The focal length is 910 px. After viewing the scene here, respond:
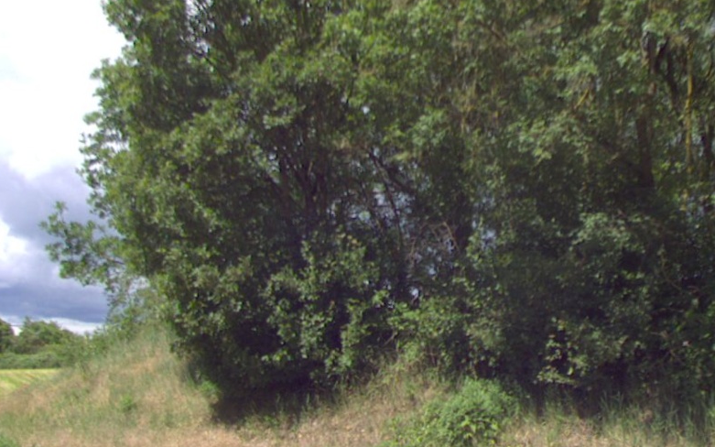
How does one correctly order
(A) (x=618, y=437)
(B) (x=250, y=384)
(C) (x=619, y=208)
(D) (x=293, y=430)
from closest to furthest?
1. (A) (x=618, y=437)
2. (C) (x=619, y=208)
3. (D) (x=293, y=430)
4. (B) (x=250, y=384)

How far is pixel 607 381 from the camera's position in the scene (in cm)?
1017

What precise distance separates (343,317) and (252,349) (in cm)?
145

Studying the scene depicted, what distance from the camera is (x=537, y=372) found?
10.6 metres

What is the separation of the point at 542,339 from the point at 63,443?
27.0 ft

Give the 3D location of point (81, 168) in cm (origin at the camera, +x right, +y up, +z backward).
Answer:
(-670, 128, -2265)

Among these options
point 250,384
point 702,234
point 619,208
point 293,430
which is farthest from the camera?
point 250,384

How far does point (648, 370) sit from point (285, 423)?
5.27 metres

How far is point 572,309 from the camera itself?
421 inches

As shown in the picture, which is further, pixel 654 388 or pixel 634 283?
pixel 634 283

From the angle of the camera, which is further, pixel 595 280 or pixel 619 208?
pixel 619 208

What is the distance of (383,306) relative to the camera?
42.4 ft

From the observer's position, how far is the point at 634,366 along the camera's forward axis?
995cm

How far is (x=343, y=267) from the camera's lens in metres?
12.8

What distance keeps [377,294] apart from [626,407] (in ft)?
14.4

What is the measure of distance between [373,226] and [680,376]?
581 cm

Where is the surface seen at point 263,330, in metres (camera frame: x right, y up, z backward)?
(-1.33, -1.48, -12.91)

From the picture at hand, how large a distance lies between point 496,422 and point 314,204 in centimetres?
563

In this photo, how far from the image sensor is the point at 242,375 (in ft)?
43.7

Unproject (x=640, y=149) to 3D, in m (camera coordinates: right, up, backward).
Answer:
(3.44, 0.85, -11.28)

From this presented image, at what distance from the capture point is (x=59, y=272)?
22.5m

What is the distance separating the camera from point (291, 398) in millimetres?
13435

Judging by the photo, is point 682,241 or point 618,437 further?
point 682,241
